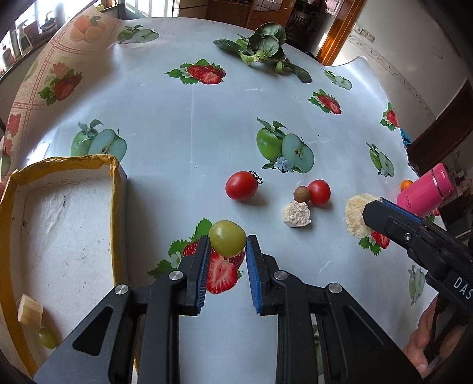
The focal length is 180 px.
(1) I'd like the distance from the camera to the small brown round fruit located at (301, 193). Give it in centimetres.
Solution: In camera coordinates, the small brown round fruit located at (301, 193) has a depth of 20 centimetres.
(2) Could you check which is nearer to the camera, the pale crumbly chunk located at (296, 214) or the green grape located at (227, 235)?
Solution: Of the two, the pale crumbly chunk located at (296, 214) and the green grape located at (227, 235), the one nearest the camera is the green grape.
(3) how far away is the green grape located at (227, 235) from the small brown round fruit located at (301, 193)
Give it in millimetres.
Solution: The segment joining the small brown round fruit located at (301, 193) and the green grape located at (227, 235) has a length of 121 millimetres.
